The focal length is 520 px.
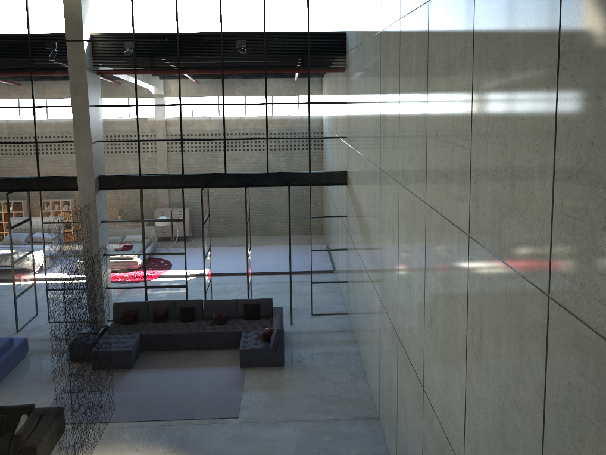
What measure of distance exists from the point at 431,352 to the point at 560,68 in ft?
13.1

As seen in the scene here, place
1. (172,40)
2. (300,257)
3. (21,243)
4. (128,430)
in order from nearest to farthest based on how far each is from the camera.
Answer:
1. (128,430)
2. (172,40)
3. (21,243)
4. (300,257)

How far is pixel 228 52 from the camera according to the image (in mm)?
12542

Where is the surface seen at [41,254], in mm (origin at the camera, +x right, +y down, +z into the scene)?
(-8691, 857, 17696)

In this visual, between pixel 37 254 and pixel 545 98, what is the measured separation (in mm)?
17668

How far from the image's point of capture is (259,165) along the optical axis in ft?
43.6

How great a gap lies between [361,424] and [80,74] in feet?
32.1

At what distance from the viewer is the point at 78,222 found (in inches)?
506

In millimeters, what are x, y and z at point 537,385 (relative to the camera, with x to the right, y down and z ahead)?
(1546, 1026, 3627)

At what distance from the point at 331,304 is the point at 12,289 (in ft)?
32.4

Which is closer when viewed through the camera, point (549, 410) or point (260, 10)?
point (549, 410)

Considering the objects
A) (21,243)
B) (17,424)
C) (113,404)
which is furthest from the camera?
(21,243)

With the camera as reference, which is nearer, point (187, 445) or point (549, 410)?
point (549, 410)

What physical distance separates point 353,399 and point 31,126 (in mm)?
9897

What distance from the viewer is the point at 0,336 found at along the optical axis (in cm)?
1338

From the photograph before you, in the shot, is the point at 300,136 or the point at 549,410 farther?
the point at 300,136

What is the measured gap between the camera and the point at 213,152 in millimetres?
13154

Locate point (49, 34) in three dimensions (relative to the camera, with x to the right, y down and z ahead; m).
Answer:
(-6.22, -4.68, 12.24)

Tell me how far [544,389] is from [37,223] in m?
19.3

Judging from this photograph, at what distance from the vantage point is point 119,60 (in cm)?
1247

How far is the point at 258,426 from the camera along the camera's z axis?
9861 millimetres

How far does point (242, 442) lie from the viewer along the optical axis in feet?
31.0

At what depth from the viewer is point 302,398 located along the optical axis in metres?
10.7
